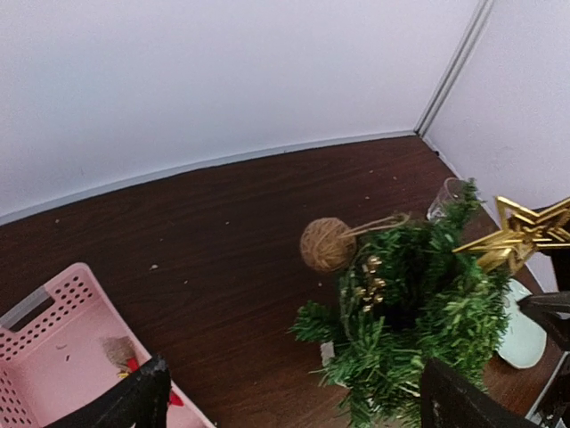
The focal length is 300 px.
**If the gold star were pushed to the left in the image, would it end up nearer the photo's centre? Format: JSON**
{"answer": "yes"}

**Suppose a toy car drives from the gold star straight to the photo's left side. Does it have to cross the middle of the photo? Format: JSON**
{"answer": "yes"}

